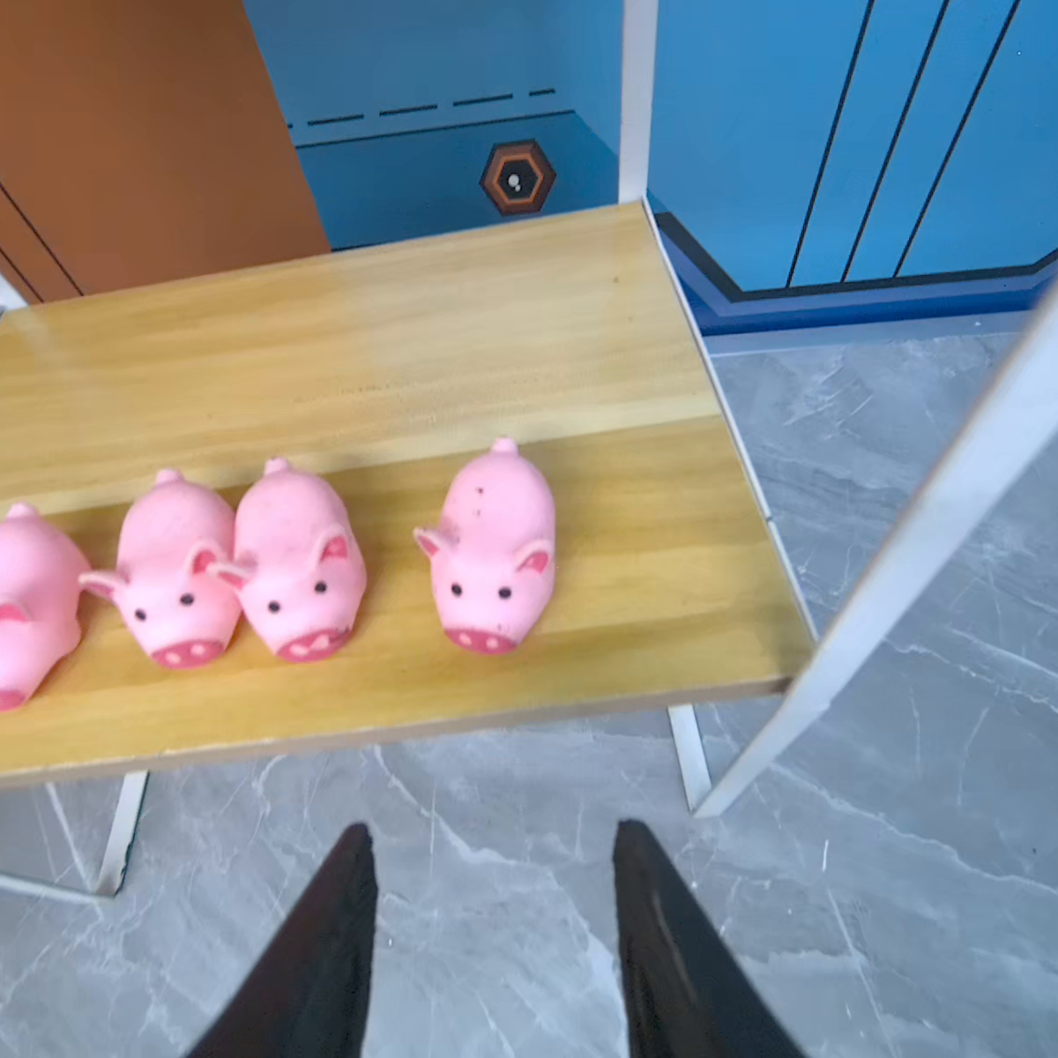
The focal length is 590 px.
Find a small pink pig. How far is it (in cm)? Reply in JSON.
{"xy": [488, 545], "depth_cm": 13.7}
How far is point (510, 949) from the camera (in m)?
0.252
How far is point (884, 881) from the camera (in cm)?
24.9
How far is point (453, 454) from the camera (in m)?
0.187
